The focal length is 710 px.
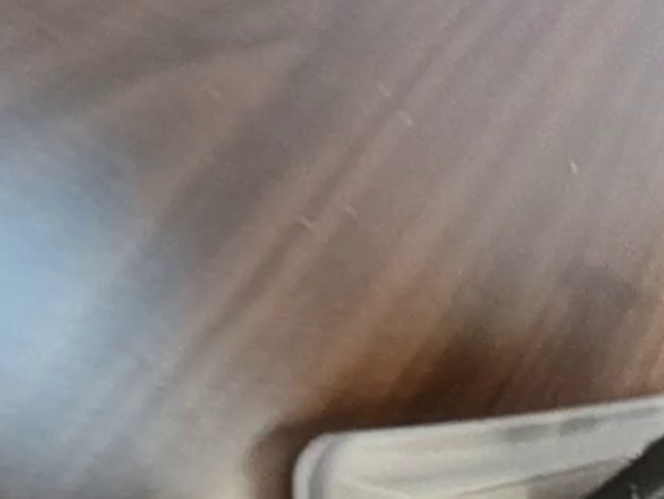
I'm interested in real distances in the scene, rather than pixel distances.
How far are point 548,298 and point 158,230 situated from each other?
0.102 meters

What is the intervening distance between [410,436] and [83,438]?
5.9 cm

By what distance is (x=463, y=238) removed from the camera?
0.169m

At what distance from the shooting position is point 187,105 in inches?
5.51

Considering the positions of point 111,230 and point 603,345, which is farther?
point 603,345

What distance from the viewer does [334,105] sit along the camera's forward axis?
0.521 ft

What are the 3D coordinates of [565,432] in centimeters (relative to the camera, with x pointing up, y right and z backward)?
(-4.0, 5.1, -14.8)

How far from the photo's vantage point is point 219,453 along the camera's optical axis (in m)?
0.127

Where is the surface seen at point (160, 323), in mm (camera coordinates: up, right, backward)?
(-14, -31, -127)

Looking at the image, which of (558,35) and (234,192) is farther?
(558,35)

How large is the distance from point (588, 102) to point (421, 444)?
0.429 feet

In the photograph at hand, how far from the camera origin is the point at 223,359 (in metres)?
0.132

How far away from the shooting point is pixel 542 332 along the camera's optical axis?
17.5 cm

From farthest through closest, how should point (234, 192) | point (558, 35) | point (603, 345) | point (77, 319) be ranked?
1. point (558, 35)
2. point (603, 345)
3. point (234, 192)
4. point (77, 319)

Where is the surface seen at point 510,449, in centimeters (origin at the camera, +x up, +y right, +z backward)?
(-4.0, 3.6, -13.7)

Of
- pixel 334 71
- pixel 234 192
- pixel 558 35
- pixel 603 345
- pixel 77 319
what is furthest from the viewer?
pixel 558 35

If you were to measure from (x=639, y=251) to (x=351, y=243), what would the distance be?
10.5cm

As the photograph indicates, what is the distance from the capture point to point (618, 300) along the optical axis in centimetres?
19.5

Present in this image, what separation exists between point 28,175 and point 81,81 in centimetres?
2.2

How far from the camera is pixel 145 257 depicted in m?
0.128

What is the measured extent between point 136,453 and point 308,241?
55mm

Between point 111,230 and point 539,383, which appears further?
point 539,383

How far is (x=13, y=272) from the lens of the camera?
11.5cm
